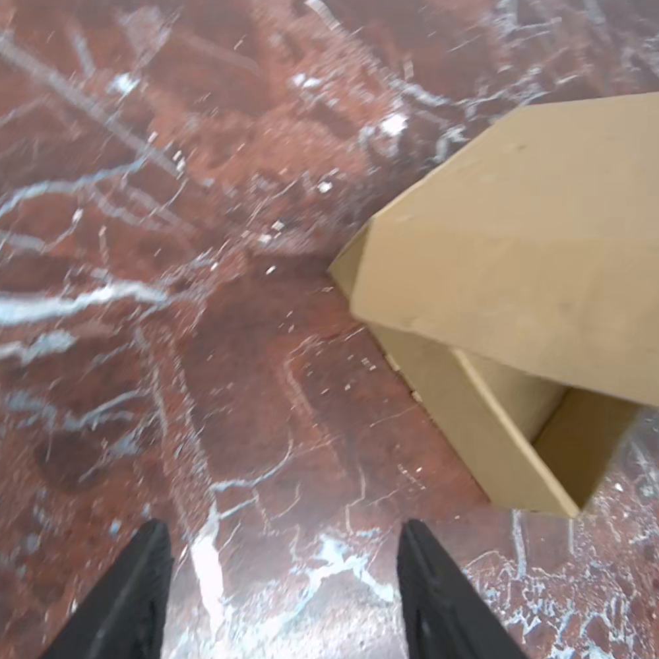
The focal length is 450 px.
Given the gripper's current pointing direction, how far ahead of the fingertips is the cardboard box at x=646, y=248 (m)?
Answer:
0.055
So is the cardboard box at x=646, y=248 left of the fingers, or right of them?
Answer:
right
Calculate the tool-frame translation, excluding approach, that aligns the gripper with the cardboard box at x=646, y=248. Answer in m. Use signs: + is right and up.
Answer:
0.102, 0.042
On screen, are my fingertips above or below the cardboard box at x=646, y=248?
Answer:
below
